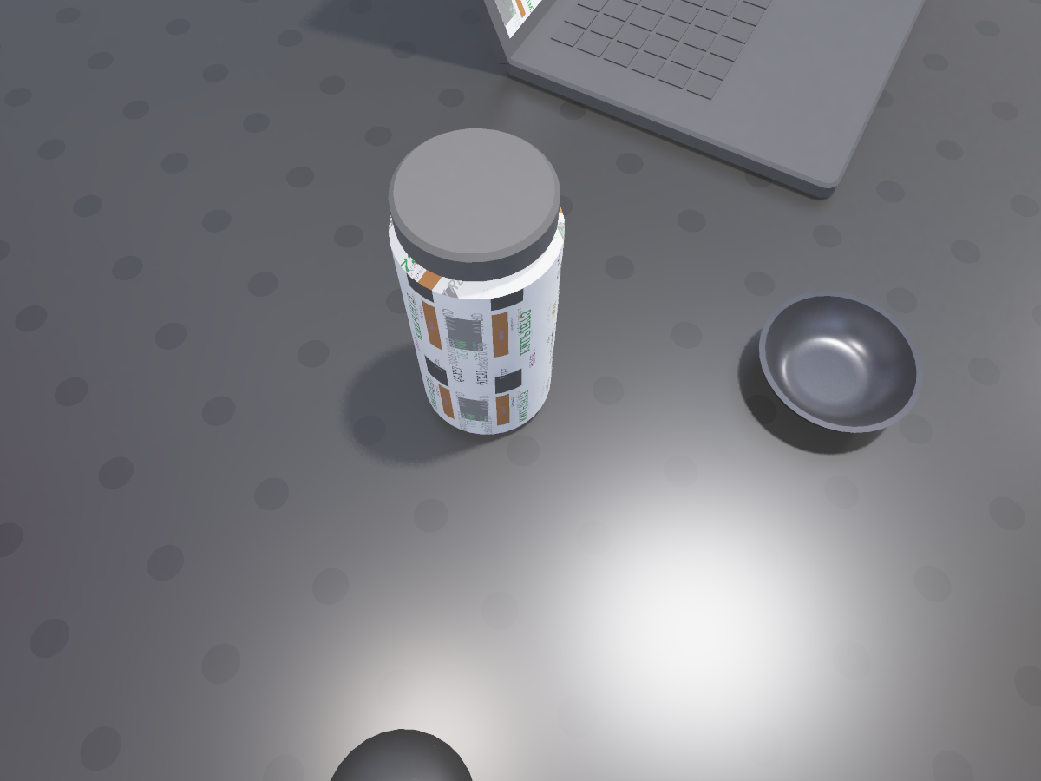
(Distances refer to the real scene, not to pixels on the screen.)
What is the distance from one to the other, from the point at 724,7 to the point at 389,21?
0.224m

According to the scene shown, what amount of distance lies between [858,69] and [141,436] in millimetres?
470

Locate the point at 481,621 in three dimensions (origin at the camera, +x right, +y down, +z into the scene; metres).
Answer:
(-0.017, 0.102, 0.331)

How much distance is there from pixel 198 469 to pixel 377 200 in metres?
0.182

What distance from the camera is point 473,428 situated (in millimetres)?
360

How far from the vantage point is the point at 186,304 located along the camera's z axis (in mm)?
404

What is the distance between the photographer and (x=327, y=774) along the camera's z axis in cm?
30.4

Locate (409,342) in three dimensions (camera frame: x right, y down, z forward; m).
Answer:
(-0.058, -0.025, 0.394)

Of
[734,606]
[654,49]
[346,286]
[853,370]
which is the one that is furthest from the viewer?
[654,49]

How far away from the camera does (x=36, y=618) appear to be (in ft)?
1.085

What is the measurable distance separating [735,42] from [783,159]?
10.1 centimetres

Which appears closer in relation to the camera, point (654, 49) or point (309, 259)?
point (309, 259)

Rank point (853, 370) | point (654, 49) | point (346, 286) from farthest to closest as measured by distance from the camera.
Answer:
point (654, 49) > point (346, 286) > point (853, 370)

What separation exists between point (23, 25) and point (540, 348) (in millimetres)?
451

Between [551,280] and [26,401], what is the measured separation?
28.4 centimetres

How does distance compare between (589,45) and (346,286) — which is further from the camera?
(589,45)

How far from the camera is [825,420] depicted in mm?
366

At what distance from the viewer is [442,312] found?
0.271 m

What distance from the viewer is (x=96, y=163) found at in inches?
17.64

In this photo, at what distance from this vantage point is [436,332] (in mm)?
287

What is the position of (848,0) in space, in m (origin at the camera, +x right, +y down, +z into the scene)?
(0.220, -0.261, 0.500)

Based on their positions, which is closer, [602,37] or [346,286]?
[346,286]

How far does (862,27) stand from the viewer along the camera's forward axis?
48.8 centimetres
